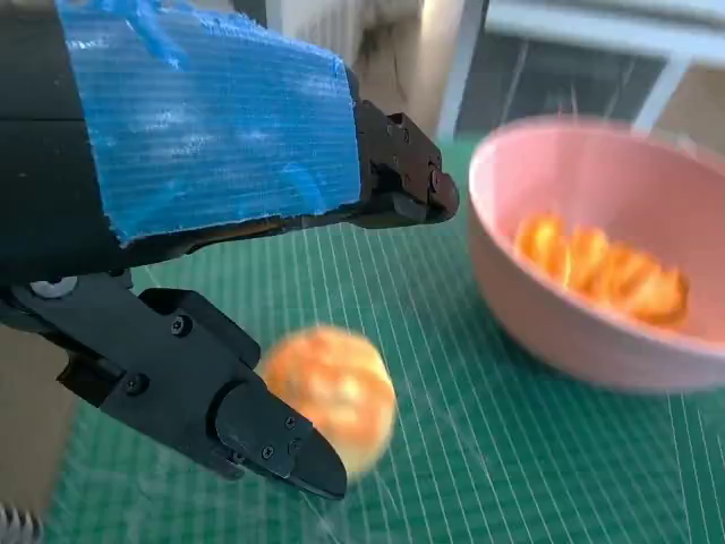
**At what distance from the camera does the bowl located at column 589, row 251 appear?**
roughly 258 mm

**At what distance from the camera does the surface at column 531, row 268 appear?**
roughly 191 mm

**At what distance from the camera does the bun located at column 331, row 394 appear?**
roughly 183 mm

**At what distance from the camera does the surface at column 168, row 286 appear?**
roughly 291 mm

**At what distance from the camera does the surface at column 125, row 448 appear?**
roughly 218 mm

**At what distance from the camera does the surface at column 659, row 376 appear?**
roughly 189 mm

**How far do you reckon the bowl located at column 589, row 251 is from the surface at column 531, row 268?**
roughly 90 mm

